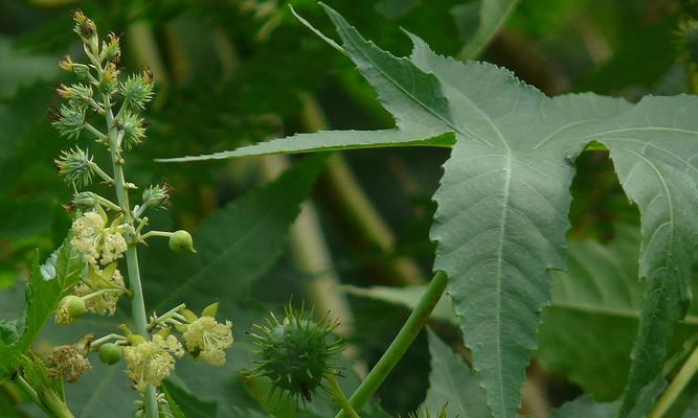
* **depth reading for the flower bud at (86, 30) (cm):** 41
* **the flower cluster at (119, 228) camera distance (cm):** 39
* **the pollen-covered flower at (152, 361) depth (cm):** 38
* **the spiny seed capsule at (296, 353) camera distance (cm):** 42
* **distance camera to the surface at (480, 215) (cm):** 39
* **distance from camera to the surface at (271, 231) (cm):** 53
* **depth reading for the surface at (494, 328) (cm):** 37
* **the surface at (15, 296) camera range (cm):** 51
